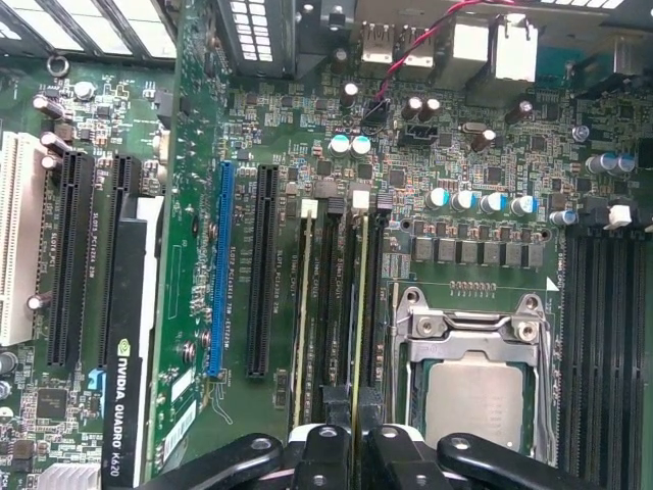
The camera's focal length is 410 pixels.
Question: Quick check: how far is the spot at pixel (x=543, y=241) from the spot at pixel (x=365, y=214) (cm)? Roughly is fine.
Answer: It comes to 9 cm.

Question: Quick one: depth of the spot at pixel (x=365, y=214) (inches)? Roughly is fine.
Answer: About 7 in from the camera.

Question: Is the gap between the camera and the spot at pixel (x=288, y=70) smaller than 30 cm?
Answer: yes

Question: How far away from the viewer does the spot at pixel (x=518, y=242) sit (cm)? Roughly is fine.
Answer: Maybe 19 cm.

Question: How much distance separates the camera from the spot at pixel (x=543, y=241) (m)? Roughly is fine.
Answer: Depth: 0.19 m.

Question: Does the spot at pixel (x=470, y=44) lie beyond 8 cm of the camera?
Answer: yes

